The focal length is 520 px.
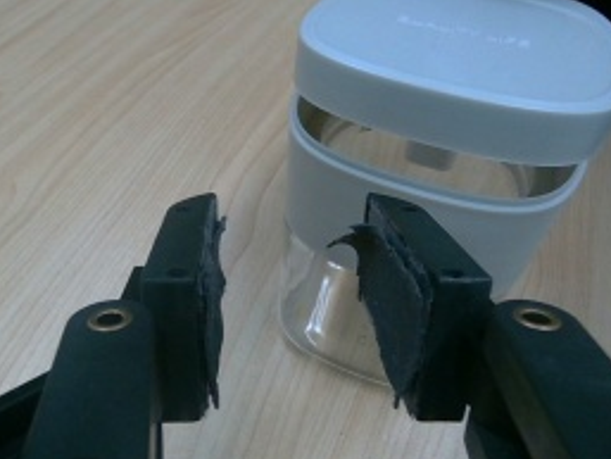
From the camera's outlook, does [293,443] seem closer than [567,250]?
Yes

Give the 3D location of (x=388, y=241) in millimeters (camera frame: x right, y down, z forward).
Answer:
(15, 2, 98)

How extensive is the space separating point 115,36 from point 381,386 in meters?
0.291

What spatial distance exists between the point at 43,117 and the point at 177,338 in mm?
257

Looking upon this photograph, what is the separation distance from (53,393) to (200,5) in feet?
1.226

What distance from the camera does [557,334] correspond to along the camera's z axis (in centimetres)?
7.5

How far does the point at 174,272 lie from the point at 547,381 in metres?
0.053

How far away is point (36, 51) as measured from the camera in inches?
12.95

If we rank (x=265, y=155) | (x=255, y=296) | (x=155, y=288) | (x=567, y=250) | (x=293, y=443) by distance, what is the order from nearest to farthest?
(x=155, y=288), (x=293, y=443), (x=255, y=296), (x=567, y=250), (x=265, y=155)

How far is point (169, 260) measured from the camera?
0.269ft

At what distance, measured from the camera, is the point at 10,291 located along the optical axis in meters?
0.207

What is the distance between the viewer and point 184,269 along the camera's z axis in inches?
3.13

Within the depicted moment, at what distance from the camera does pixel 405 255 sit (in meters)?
0.091

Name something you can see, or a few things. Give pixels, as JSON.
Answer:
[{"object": "pale grey square lid", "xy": [464, 60]}]

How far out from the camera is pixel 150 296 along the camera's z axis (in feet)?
0.252

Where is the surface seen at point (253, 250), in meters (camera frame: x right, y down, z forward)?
(-0.024, 0.010, 0.232)

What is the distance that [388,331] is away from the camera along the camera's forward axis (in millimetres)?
97

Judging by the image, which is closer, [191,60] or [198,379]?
[198,379]
